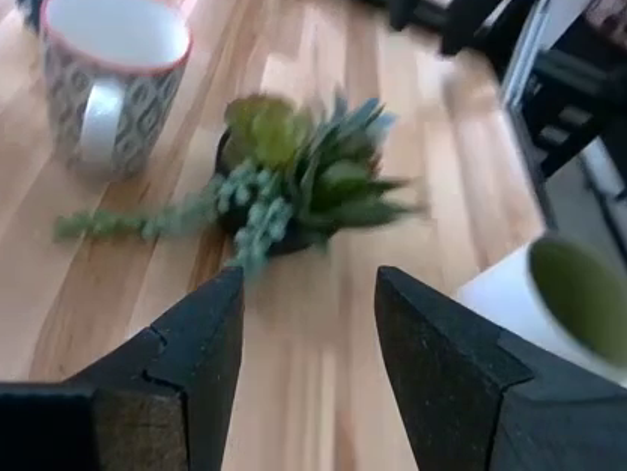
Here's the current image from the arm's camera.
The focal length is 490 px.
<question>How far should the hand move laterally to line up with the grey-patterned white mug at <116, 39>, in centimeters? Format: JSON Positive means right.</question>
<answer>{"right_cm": -10.3}</answer>
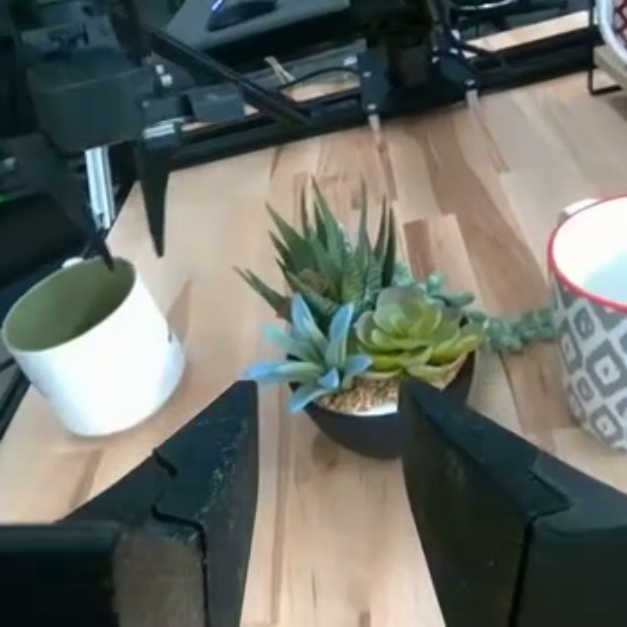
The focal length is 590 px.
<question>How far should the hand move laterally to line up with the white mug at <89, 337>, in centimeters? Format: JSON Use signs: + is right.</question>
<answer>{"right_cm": -12.3}</answer>
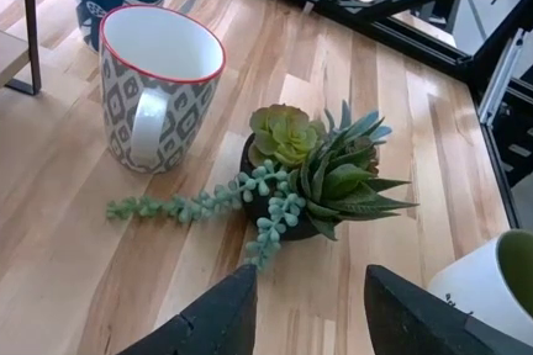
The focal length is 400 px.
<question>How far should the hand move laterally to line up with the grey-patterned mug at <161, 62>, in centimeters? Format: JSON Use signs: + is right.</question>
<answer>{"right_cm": -10.4}</answer>
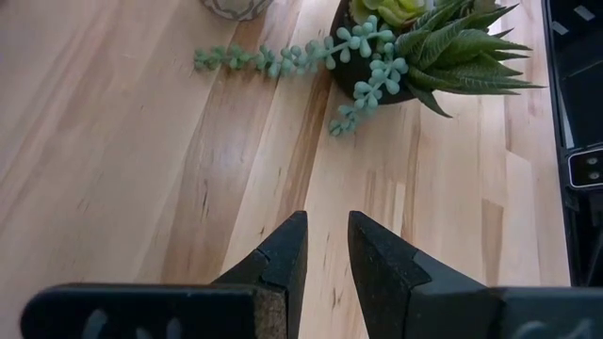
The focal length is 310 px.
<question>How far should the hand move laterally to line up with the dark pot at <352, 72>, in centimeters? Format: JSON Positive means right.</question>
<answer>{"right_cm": 2.6}</answer>
